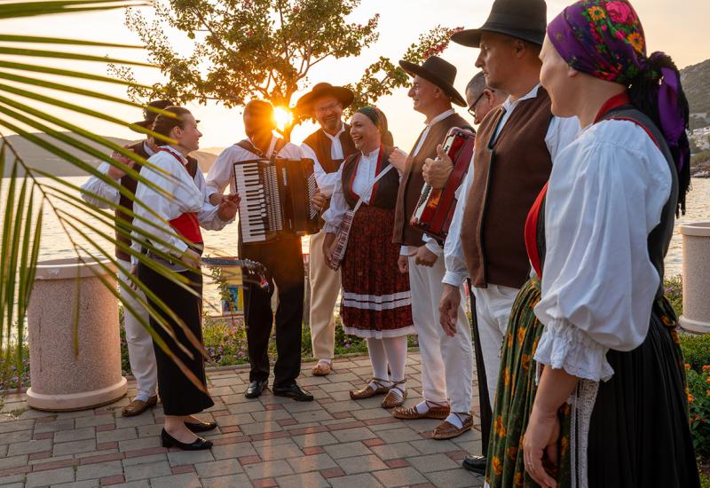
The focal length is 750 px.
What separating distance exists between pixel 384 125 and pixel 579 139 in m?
4.07

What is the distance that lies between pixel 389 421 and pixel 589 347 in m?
3.56

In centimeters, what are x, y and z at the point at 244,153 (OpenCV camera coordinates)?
(-90, -73, 611)

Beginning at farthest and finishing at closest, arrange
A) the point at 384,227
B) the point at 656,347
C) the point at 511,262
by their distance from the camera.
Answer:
1. the point at 384,227
2. the point at 511,262
3. the point at 656,347

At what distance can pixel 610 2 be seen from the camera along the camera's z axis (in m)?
1.90

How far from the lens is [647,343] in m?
1.97

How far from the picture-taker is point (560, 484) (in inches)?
75.8

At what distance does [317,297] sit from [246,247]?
1107 millimetres

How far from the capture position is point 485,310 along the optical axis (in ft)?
11.1

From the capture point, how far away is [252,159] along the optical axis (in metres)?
5.91

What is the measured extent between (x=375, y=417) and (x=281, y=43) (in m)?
5.82

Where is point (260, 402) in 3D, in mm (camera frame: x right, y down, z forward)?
(-727, 1219, 5773)

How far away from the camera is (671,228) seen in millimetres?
1916

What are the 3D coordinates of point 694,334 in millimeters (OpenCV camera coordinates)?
(3630, 973, 8023)

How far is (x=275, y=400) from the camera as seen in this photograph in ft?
19.1

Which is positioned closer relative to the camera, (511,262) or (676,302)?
(511,262)

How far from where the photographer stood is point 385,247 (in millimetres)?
5613

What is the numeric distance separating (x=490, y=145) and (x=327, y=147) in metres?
3.51

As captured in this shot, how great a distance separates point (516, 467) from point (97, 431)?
3.86 meters

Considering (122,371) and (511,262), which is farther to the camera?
(122,371)

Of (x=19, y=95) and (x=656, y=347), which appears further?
(x=656, y=347)

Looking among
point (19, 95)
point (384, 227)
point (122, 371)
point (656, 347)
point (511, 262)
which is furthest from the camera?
point (122, 371)

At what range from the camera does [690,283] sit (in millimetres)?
8336
